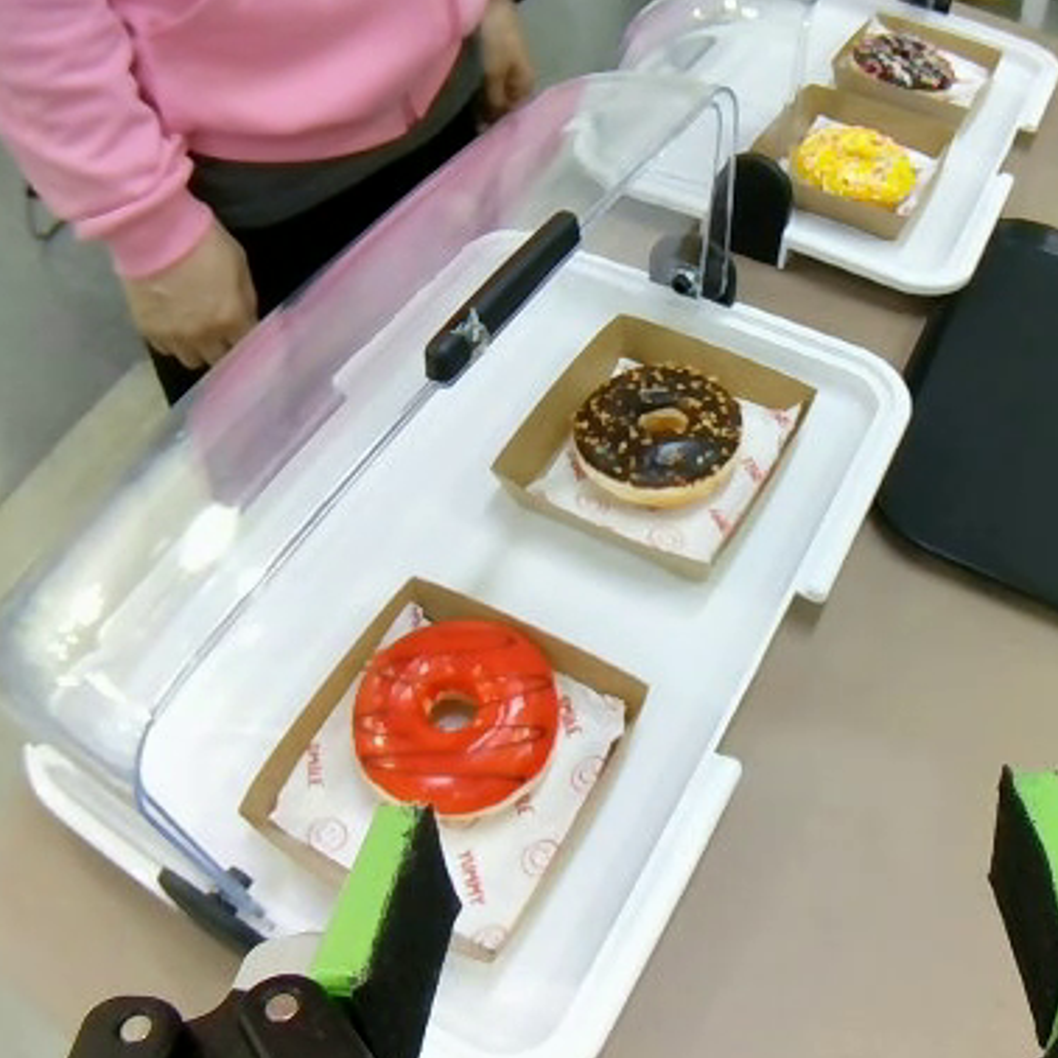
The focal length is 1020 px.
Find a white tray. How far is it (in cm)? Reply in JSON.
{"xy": [524, 1023], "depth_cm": 37.6}
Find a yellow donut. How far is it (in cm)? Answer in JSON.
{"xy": [846, 158], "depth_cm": 71.7}
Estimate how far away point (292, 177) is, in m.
0.683
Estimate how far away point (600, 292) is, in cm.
63.3
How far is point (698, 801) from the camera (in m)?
0.428
